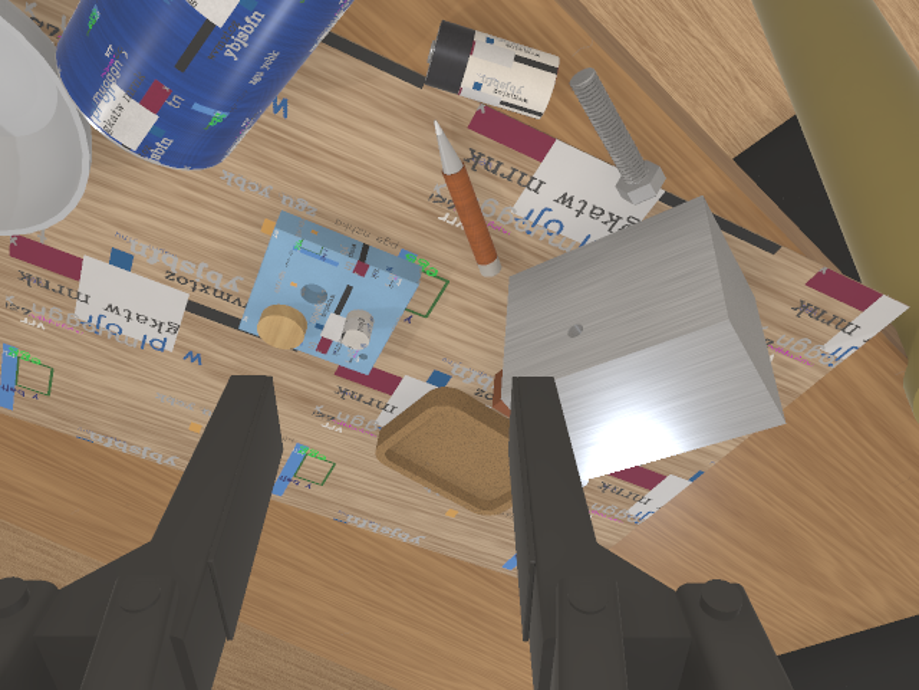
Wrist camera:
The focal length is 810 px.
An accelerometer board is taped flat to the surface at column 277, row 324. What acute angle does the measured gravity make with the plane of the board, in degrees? 89
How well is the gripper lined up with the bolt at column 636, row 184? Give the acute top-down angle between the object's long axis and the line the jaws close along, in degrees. 57
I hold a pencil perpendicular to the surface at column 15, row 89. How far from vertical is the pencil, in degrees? 0
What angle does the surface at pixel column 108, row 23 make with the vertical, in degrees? 52
